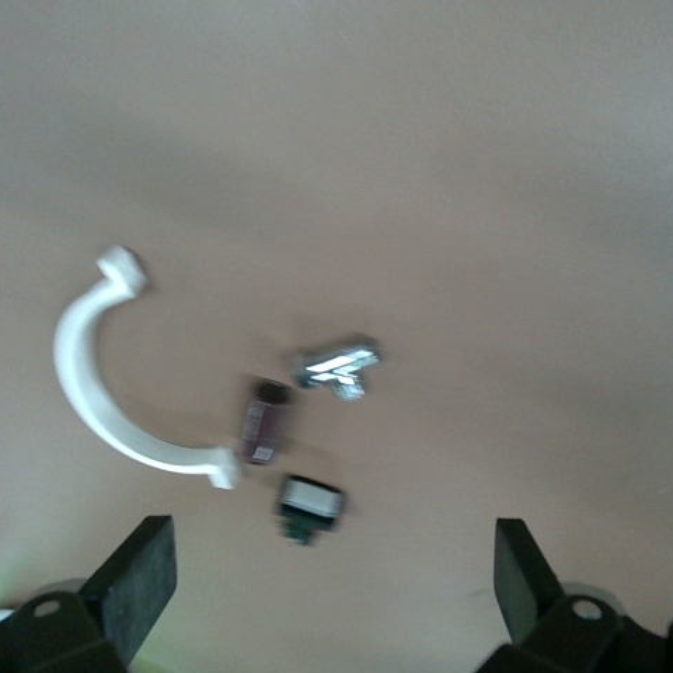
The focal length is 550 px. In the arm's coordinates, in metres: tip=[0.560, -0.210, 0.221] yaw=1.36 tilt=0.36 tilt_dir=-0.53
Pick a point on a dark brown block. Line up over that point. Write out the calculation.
Dark brown block: at (262, 422)
Going straight down, the gripper lands at: (391, 295)
Gap right in the picture ≈ -0.094 m
Gap up in the picture ≈ -0.093 m
Picture right, in the arm's axes = (cos(yaw), sin(yaw)) = (cos(1.36), sin(1.36)) = (0.209, 0.978)
Picture up, in the arm's axes = (-sin(yaw), cos(yaw)) = (-0.978, 0.209)
Move = gap right × picture right + gap up × picture up = -0.094 × (0.209, 0.978) + (-0.093) × (-0.978, 0.209) = (0.071, -0.111) m
Goal = tip + move = (0.560, -0.210) + (0.071, -0.111) = (0.631, -0.321) m
Distance to move = √(0.071² + (-0.111)²) = 0.132 m
Lined up before moving (within 0.02 m)? 0.132 ≥ 0.02, so no
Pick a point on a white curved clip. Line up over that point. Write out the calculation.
White curved clip: at (80, 376)
Going straight down, the gripper lands at: (391, 295)
Gap right in the picture ≈ -0.238 m
Gap up in the picture ≈ -0.066 m
Picture right, in the arm's axes = (cos(yaw), sin(yaw)) = (cos(1.36), sin(1.36)) = (0.209, 0.978)
Picture up, in the arm's axes = (-sin(yaw), cos(yaw)) = (-0.978, 0.209)
Move = gap right × picture right + gap up × picture up = -0.238 × (0.209, 0.978) + (-0.066) × (-0.978, 0.209) = (0.015, -0.247) m
Goal = tip + move = (0.560, -0.210) + (0.015, -0.247) = (0.575, -0.457) m
Distance to move = √(0.015² + (-0.247)²) = 0.247 m
Lined up before moving (within 0.02 m)? 0.247 ≥ 0.02, so no
